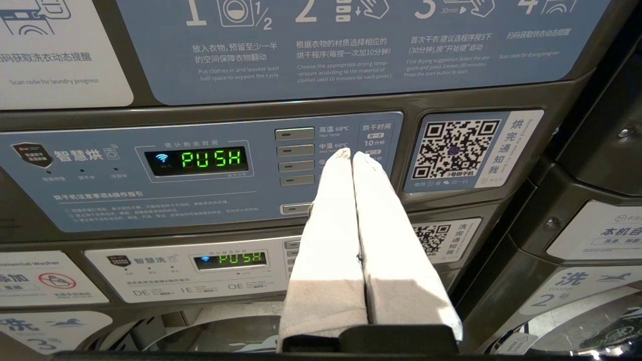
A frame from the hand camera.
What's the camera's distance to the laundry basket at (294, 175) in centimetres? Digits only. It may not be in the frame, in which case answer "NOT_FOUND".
NOT_FOUND

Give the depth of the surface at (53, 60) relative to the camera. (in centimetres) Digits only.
18.3

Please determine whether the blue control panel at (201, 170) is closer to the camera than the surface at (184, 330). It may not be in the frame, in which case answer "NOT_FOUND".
Yes

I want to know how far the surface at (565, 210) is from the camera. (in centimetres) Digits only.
38.2

